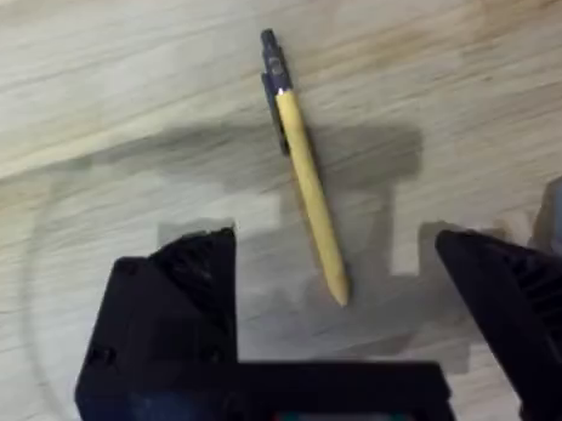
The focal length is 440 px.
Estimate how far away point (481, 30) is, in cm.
22.9
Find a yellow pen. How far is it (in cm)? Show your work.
Location: (284, 109)
Opposite edges: (262, 32), (342, 304)
Size in pixels = sqrt((342 - 262)**2 + (304 - 32)**2) = 284 px
Real size ~ 14.7 cm
Distance = focal length * real size / size in pixels = 440 * 14.7 / 284 = 22.8 cm
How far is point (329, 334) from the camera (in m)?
0.234
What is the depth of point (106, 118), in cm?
23.9
